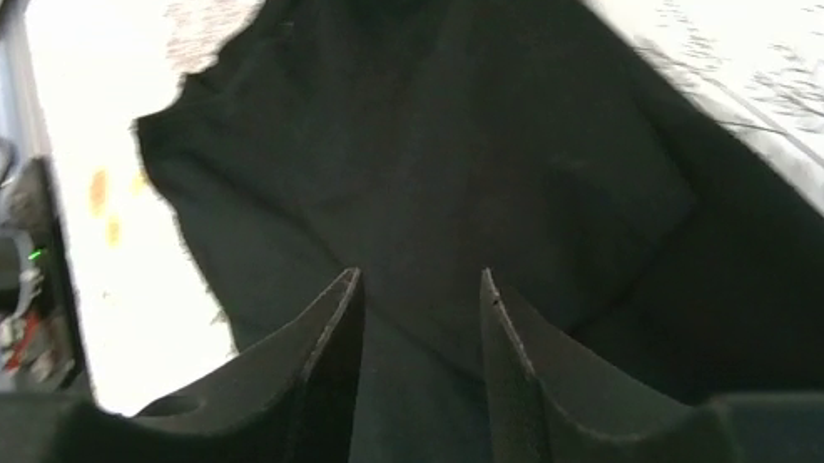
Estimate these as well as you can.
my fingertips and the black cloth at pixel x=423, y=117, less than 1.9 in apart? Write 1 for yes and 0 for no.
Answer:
0
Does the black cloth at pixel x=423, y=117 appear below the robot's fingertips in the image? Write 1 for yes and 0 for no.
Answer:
0
